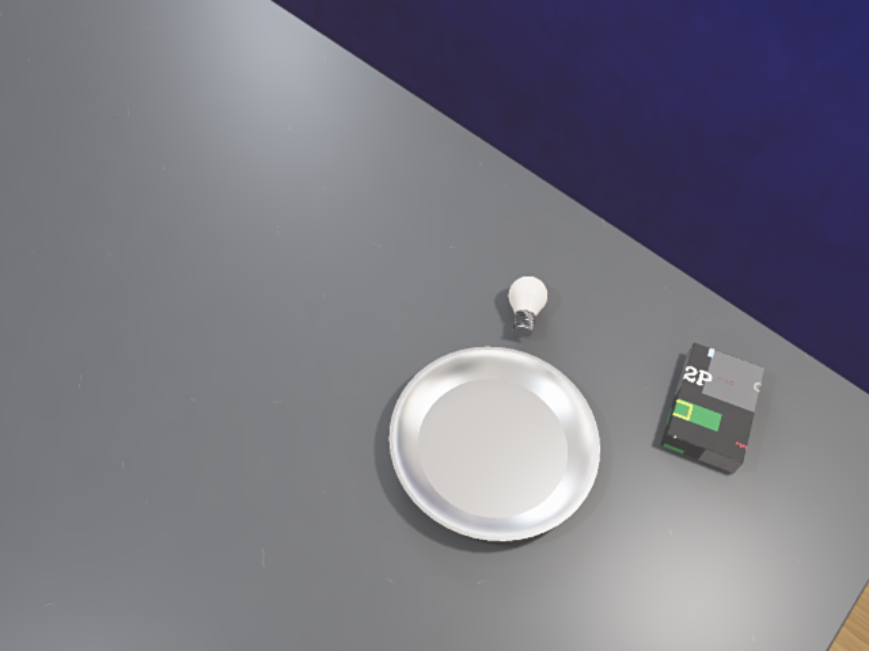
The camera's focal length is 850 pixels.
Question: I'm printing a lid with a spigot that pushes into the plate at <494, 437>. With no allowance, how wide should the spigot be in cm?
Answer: 15.4cm

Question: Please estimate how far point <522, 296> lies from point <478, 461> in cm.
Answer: 14.4cm

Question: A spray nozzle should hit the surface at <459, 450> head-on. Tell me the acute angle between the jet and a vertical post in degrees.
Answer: 0 deg

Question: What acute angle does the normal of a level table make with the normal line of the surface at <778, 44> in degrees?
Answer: 90 deg

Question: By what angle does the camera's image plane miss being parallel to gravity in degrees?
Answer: 58 deg

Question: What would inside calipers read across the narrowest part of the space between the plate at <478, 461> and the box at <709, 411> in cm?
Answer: 5.2cm

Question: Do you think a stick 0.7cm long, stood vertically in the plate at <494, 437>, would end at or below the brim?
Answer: yep

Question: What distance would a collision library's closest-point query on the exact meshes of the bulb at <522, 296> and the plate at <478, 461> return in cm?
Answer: 1.9cm

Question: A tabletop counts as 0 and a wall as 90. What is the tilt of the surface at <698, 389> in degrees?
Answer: 0 deg

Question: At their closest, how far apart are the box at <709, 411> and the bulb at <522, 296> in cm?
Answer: 12.4cm

